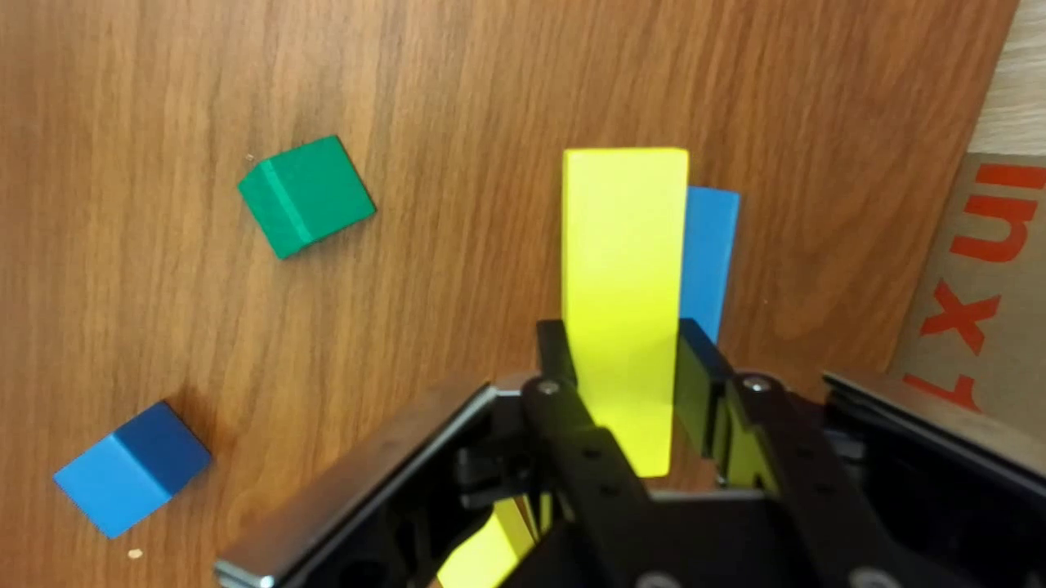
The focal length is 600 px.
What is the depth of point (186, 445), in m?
0.225
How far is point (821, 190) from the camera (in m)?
0.204
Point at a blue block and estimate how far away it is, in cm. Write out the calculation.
Position in the image: (143, 462)
Endpoints: (109, 435), (160, 506)
Span in the image = √((160 − 109)² + (506 − 435)²) = 87 px
True span ≈ 3.0 cm
Distance from the camera = focal length × true span ÷ span in the image = 600 × 3.0 ÷ 87 = 20.7 cm
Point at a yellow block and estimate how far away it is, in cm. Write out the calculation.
Position in the image: (623, 182)
Endpoints: (562, 309), (677, 313)
Span in the image = √((677 − 562)² + (313 − 309)²) = 115 px
True span ≈ 3.1 cm
Distance from the camera = focal length × true span ÷ span in the image = 600 × 3.1 ÷ 115 = 16.2 cm
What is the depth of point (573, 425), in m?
0.110
